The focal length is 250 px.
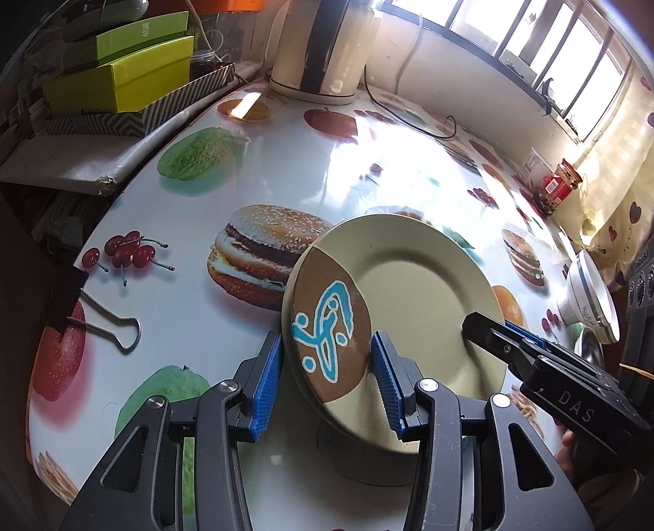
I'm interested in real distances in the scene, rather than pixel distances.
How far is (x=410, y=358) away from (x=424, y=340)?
0.58 inches

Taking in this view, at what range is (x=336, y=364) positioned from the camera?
10.9cm

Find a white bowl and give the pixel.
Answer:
(593, 298)

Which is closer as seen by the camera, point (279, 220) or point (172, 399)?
point (172, 399)

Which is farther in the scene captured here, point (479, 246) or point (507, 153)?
point (507, 153)

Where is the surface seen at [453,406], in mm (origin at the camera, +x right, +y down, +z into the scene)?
(39, 40, 61)

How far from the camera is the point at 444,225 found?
9.11 inches

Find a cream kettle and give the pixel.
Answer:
[323,45]

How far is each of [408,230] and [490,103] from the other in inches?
23.04

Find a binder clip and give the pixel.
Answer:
(110, 327)

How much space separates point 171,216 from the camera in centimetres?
16.0

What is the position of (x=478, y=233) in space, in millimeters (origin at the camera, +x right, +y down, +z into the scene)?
(173, -46, 245)

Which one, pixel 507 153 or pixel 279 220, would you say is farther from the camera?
pixel 507 153

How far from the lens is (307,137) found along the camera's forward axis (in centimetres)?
24.8

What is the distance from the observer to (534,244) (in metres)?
0.29

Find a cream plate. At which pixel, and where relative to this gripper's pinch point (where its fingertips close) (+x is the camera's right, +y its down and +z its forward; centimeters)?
[413, 294], offset (5.6, -2.2, 2.2)

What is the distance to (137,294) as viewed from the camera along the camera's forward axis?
0.417ft

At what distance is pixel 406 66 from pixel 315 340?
1.999ft

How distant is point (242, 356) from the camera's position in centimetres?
12.9

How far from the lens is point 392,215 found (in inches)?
6.51

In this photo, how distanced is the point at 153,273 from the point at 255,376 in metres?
0.11
